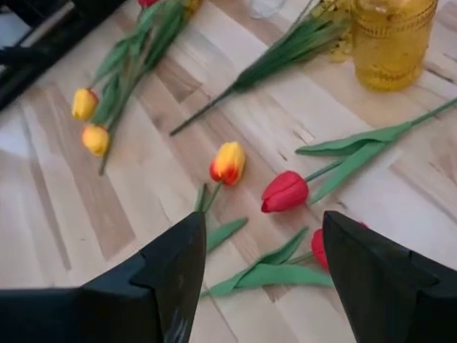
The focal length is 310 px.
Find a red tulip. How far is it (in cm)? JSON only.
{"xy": [287, 191], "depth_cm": 26.7}
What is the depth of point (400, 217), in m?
0.257
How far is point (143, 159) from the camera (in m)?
0.389
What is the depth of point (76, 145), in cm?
45.0
